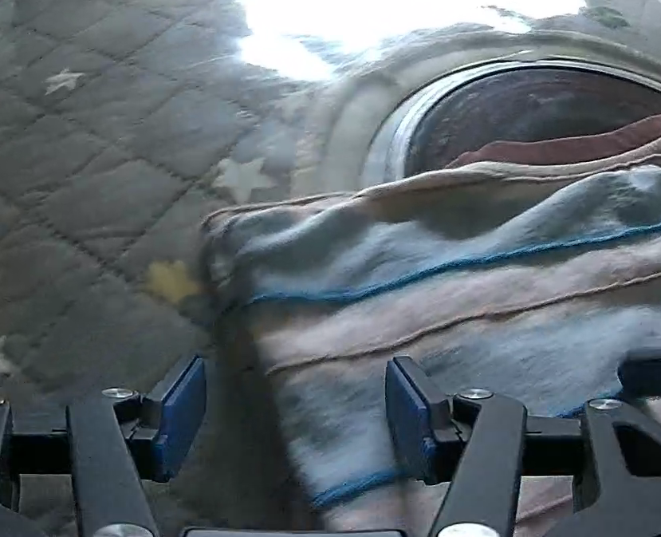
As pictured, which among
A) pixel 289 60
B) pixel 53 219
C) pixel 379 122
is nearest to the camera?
pixel 53 219

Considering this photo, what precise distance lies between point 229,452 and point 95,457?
93 mm

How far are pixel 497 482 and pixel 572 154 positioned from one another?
0.221 metres

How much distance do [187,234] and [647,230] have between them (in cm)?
19.3

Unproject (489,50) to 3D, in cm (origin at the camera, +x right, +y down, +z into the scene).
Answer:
(9.5, -12.6, 32.3)

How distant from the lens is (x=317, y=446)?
0.159 metres

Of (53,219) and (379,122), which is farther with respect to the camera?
(379,122)

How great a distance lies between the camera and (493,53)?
0.322 metres

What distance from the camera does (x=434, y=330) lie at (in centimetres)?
19.0

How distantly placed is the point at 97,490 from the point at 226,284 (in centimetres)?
12.7

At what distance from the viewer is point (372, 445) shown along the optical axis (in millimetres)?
161

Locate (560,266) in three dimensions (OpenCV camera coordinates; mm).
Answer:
(88, 0, 214)

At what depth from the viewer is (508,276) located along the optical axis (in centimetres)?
20.8

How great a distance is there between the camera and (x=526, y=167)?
240 millimetres

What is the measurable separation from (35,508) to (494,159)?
0.224m

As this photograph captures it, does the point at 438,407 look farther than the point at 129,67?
No

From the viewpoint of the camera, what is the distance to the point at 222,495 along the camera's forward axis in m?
0.163

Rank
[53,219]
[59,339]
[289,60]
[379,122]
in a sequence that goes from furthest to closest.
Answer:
[289,60]
[379,122]
[53,219]
[59,339]

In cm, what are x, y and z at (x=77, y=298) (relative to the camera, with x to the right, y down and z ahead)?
(-9.3, 1.2, 20.5)

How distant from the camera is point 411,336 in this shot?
18.8 cm

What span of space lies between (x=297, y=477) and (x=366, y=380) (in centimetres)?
3.7

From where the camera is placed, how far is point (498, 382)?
0.591ft
